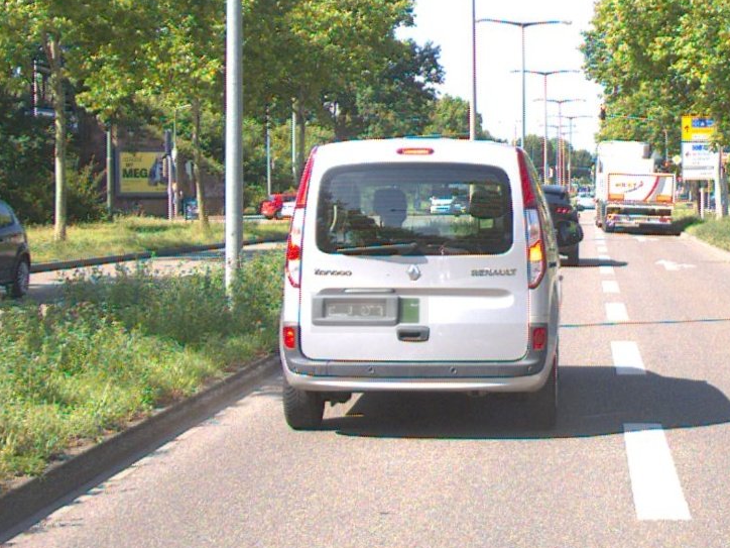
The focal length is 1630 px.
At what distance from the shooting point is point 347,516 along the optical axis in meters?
7.73

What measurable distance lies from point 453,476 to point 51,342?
11.2 feet

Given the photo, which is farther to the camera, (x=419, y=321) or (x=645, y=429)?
(x=645, y=429)

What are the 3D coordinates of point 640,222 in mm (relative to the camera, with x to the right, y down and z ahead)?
(10197, -1795, 59634)

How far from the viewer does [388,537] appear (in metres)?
7.17

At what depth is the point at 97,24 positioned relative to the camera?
117 ft

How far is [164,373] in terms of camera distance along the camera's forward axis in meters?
10.9

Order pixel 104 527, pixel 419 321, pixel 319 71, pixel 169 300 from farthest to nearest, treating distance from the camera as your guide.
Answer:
1. pixel 319 71
2. pixel 169 300
3. pixel 419 321
4. pixel 104 527

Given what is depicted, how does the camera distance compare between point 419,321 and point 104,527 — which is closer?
point 104,527

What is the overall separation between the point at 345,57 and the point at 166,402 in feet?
193

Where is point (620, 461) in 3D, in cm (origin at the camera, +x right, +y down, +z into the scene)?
(143, 100, 906)

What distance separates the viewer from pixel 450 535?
7247 mm

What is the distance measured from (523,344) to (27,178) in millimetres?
56840

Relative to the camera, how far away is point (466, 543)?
711cm

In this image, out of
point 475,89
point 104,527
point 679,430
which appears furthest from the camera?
point 475,89

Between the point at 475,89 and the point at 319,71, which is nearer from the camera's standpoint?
the point at 475,89

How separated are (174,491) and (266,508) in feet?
2.41

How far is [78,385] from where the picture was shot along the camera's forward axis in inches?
411

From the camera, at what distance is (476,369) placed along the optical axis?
368 inches

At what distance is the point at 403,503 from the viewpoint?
797cm

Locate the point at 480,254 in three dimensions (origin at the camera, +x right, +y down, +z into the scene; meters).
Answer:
(0.67, -0.10, 9.37)

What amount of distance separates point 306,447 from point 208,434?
3.21ft

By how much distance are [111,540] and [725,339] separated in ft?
34.5
